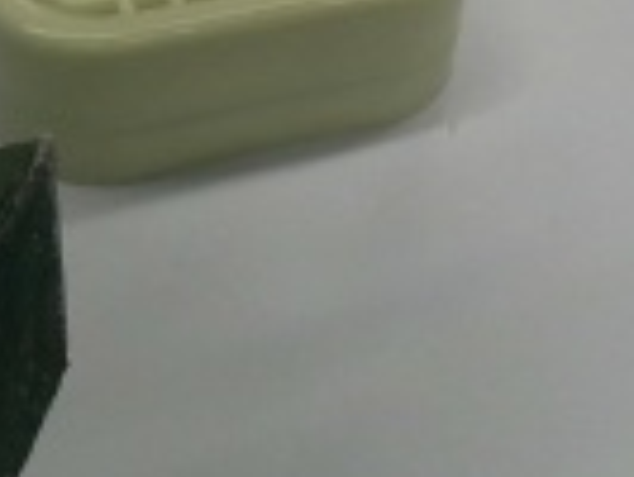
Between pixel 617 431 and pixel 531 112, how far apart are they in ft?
0.201

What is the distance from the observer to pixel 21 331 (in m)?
0.089

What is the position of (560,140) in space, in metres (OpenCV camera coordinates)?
(0.044, -0.018, 0.189)

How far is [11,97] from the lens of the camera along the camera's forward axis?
0.529 feet

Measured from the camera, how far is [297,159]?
0.593 feet

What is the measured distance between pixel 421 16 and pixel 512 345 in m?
0.055

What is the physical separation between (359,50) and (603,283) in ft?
0.183

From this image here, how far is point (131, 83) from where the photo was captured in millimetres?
156

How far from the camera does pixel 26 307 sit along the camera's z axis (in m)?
0.090

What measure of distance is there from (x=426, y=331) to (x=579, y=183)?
42 mm

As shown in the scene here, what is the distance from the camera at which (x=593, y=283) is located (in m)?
0.173

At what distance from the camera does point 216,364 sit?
0.159 metres

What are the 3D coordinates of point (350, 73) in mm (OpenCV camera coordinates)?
(5, -27, 171)

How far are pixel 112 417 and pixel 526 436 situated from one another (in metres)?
0.061

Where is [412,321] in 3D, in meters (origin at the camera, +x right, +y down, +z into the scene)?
(0.015, 0.013, 0.166)

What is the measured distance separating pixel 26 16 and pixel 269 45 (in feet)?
0.122

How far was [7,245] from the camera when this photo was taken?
84 mm

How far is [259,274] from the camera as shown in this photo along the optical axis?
168 millimetres
